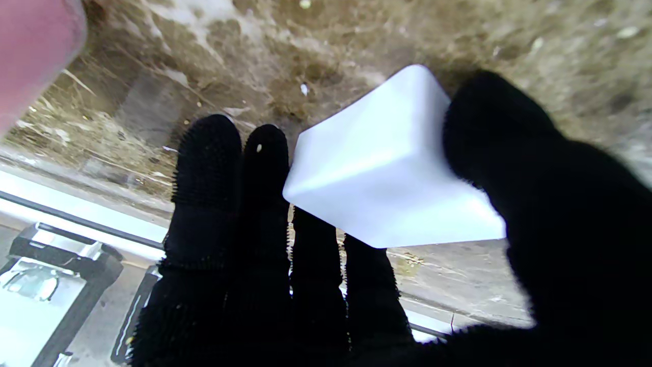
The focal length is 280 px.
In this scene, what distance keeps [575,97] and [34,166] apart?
1.252 feet

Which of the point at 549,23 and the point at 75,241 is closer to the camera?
the point at 549,23

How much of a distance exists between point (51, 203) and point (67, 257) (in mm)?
71

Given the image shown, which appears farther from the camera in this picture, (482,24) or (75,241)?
(75,241)

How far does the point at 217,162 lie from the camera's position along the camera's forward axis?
0.08 m

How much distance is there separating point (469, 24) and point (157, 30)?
94 millimetres

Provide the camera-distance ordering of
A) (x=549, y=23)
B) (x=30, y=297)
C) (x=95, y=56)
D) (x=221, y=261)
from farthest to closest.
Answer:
(x=30, y=297), (x=95, y=56), (x=221, y=261), (x=549, y=23)

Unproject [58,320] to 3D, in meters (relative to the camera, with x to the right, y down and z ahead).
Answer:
(-0.266, 0.142, 0.281)

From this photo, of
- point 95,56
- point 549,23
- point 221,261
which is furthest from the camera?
point 95,56

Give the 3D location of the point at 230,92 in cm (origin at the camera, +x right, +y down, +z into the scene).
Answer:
(-3.4, -3.5, 10.8)

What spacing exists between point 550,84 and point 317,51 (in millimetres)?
66

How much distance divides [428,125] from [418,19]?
0.03 metres

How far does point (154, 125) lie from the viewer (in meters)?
0.14

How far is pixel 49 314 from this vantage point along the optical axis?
28.0 centimetres

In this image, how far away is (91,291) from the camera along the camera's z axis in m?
0.30

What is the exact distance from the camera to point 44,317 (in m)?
0.28

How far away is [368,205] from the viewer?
0.10 meters

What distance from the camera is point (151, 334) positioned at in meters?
0.07

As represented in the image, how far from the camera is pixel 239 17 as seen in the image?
8.0cm

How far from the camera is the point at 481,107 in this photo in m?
0.07

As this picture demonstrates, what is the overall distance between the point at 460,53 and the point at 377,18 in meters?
0.02

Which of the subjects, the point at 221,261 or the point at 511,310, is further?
the point at 511,310

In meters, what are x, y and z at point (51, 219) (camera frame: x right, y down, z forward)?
(-0.314, 0.044, 0.325)
